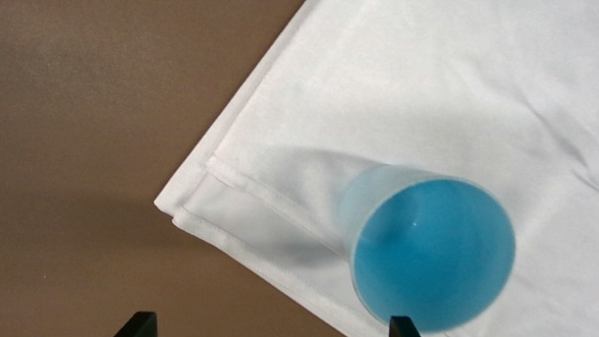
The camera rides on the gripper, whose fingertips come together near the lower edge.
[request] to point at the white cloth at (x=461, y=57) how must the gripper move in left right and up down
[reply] Right: 110 mm, up: 133 mm.
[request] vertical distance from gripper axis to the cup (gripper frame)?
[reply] Up: 23 mm.
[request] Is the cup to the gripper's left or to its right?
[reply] Right.
